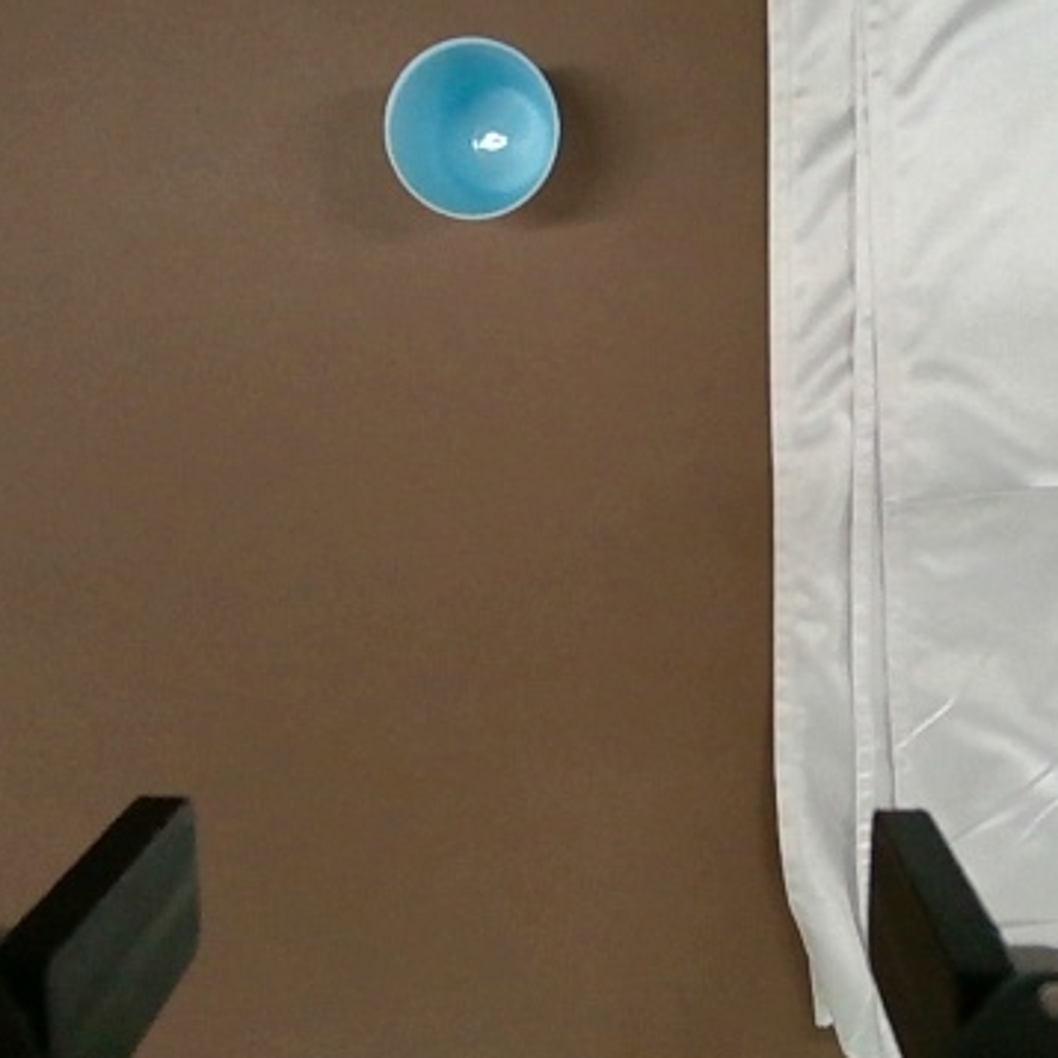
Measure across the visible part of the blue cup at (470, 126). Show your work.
True span ≈ 8.5 cm
Opposite edges: (408, 65), (534, 190)
Apparent span = √((534 - 408)² + (190 - 65)²) = 177 px
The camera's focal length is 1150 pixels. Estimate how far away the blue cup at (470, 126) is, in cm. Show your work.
Distance = focal length × true span / apparent span = 1150 × 8.5 / 177 = 55.2 cm
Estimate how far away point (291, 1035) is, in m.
0.670
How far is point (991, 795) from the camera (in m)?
0.623
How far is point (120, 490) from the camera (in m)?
0.616
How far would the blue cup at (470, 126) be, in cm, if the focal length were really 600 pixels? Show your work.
Distance = focal length × true span / apparent span = 600 × 8.5 / 177 = 28.8 cm
